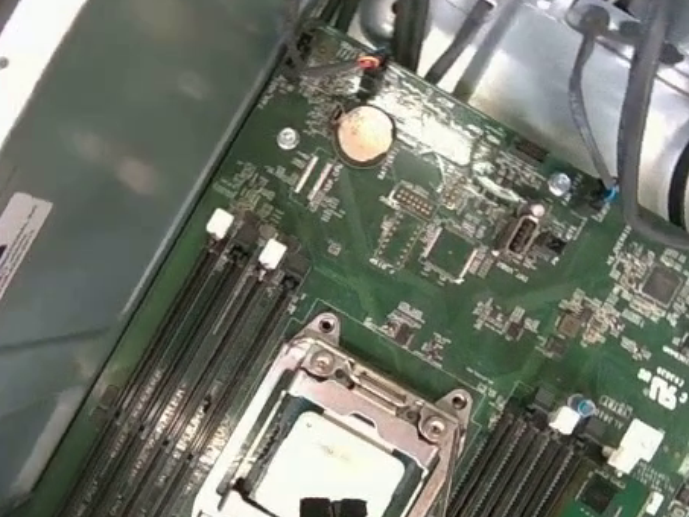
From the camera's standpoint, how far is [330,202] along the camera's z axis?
223 millimetres

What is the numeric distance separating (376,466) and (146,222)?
0.114 m

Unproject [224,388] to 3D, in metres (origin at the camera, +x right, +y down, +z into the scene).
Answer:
(-0.043, 0.047, 0.212)

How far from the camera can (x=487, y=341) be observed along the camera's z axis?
0.735ft

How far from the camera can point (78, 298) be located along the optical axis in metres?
0.156

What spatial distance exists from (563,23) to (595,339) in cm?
12.4

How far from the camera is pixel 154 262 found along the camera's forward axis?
210 mm

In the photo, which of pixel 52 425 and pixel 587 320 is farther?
pixel 587 320

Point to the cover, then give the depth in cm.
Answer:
(384, 402), 21.3 cm

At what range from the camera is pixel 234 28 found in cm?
16.5

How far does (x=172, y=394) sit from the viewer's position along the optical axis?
212mm

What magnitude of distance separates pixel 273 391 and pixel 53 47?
0.161 m

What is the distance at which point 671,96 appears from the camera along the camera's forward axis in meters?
0.249

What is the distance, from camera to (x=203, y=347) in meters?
0.214

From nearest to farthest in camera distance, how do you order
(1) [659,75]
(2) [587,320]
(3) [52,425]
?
(3) [52,425], (2) [587,320], (1) [659,75]

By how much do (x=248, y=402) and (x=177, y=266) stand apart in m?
0.056

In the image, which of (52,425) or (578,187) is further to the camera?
(578,187)

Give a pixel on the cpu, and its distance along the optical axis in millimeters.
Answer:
(323, 458), 209 millimeters

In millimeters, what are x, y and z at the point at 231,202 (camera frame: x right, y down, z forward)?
(-41, -20, 220)
